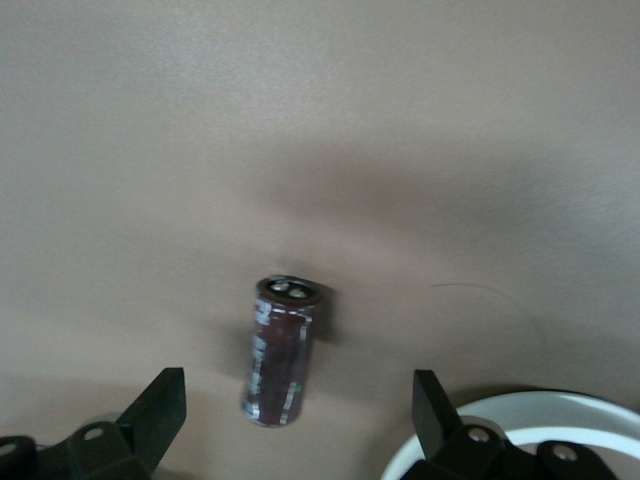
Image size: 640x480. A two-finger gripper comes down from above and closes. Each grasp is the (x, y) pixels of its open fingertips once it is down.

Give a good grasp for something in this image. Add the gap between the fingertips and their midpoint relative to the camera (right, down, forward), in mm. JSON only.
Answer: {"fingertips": [[237, 334], [336, 353]], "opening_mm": 48, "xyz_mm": [-17, 47, 184]}

